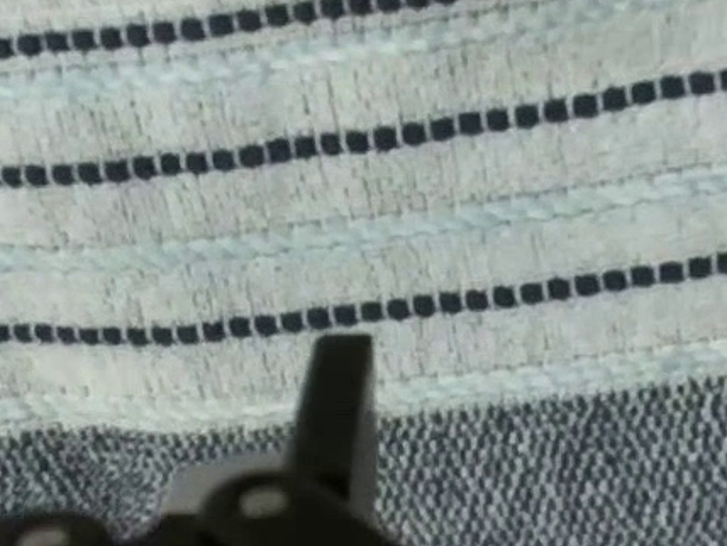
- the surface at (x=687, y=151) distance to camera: 25 cm
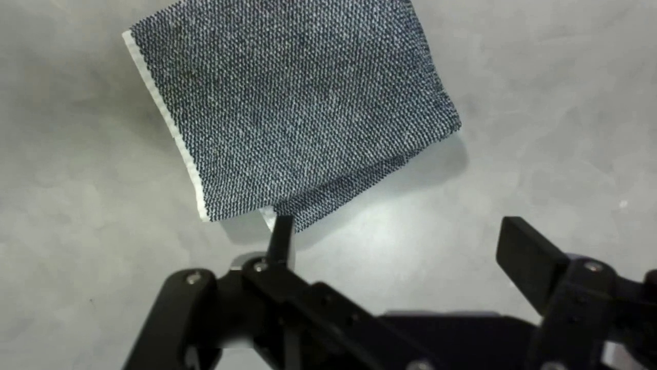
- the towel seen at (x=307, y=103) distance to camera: 30 cm
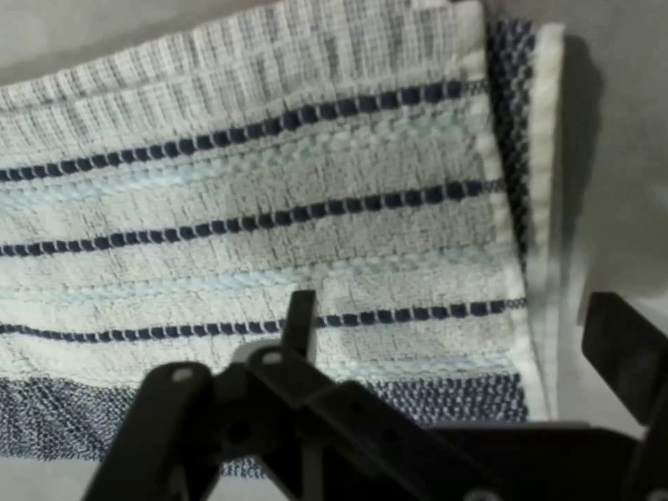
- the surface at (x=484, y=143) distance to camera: 14 cm
